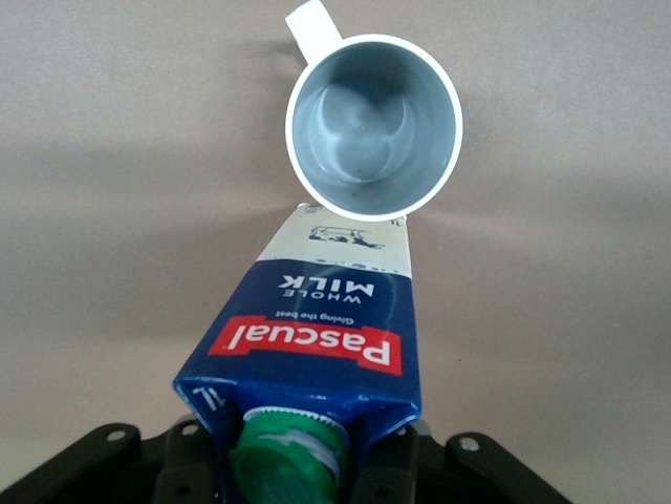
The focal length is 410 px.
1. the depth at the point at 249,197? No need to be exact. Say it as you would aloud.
Twelve inches
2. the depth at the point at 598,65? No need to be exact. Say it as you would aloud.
Ten inches
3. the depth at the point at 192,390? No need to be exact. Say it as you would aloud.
Four inches
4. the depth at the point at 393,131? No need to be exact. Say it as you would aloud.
Eleven inches
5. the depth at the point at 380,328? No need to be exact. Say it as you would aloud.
Five inches
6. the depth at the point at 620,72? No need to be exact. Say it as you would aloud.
Eleven inches
